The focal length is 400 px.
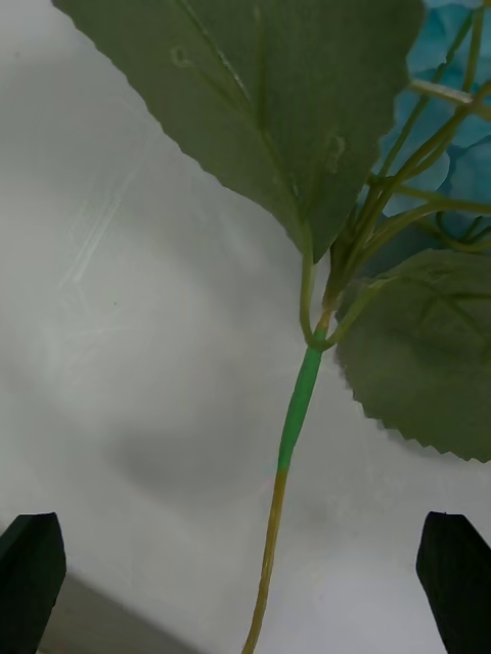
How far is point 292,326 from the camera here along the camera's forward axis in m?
0.134

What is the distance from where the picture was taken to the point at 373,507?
156 millimetres

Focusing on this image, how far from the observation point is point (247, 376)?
137 millimetres

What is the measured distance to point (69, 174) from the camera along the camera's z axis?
115mm

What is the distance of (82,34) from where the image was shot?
107 mm

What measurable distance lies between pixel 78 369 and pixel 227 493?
70 millimetres

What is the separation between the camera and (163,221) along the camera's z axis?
4.78 inches

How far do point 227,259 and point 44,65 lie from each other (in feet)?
0.238

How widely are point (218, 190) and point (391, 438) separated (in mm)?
108

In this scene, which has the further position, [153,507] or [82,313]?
[153,507]

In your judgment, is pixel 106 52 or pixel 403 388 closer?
pixel 106 52

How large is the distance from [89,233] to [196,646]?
0.170 m

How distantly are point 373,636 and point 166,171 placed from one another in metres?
0.207

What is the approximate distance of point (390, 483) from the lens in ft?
0.506

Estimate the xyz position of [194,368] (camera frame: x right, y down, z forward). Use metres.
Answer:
(-0.016, 0.014, 0.134)

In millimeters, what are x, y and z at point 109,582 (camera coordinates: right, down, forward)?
(-51, 99, 153)

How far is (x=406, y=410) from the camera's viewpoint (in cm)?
14.5

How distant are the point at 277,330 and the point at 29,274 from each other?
3.13 inches

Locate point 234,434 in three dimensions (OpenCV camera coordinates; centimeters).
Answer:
(-0.3, 3.8, 14.2)

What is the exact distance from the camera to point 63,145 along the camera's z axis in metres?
0.113

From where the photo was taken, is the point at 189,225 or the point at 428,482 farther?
the point at 428,482
